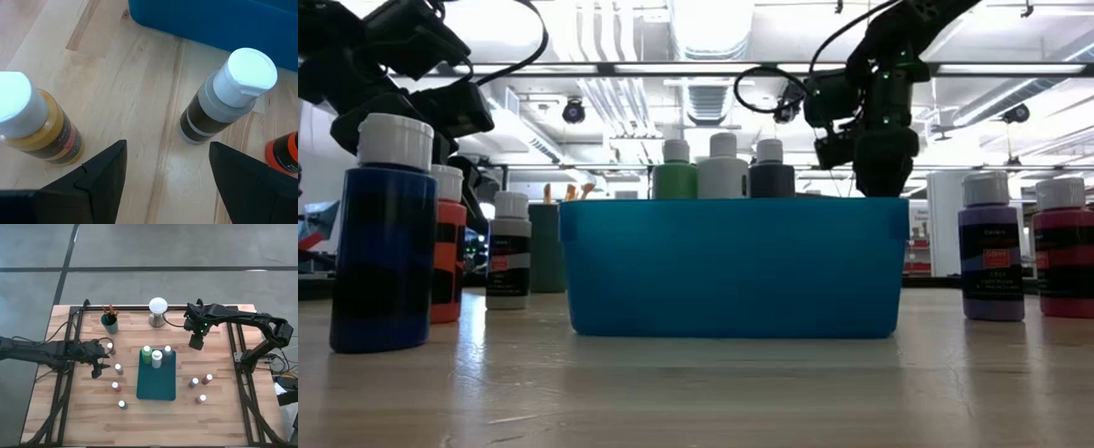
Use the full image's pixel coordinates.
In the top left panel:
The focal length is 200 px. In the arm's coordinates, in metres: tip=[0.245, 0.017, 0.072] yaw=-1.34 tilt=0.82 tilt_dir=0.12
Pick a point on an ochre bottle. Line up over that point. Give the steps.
Ochre bottle: at (18, 121)
Going straight down, the gripper lands at: (153, 173)
Gap right in the image ≈ -0.069 m
Gap up in the image ≈ 0.003 m
Image right, in the arm's axes = (cos(yaw), sin(yaw)) = (cos(-1.34), sin(-1.34)) = (0.229, -0.973)
Image up, in the arm's axes = (-sin(yaw), cos(yaw)) = (0.973, 0.229)
Move = gap right · image right + gap up · image up = -0.069 · (0.229, -0.973) + 0.003 · (0.973, 0.229) = (-0.013, 0.068) m
Goal = tip + move = (0.245, 0.017) + (-0.013, 0.068) = (0.232, 0.085) m
Length of the move = √((-0.013)² + 0.068²) = 0.069 m
Lined up to begin with (within 0.02 m)? 0.069 ≥ 0.02, so no
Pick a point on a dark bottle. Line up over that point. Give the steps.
Dark bottle: at (227, 93)
Going straight down, the gripper lands at: (153, 173)
Gap right in the image ≈ 0.029 m
Gap up in the image ≈ 0.025 m
Image right, in the arm's axes = (cos(yaw), sin(yaw)) = (cos(-1.34), sin(-1.34)) = (0.229, -0.973)
Image up, in the arm's axes = (-sin(yaw), cos(yaw)) = (0.973, 0.229)
Move = gap right · image right + gap up · image up = 0.029 · (0.229, -0.973) + 0.025 · (0.973, 0.229) = (0.031, -0.022) m
Goal = tip + move = (0.245, 0.017) + (0.031, -0.022) = (0.276, -0.005) m
Length of the move = √(0.031² + (-0.022)²) = 0.038 m
Lined up to begin with (within 0.02 m)? 0.038 ≥ 0.02, so no
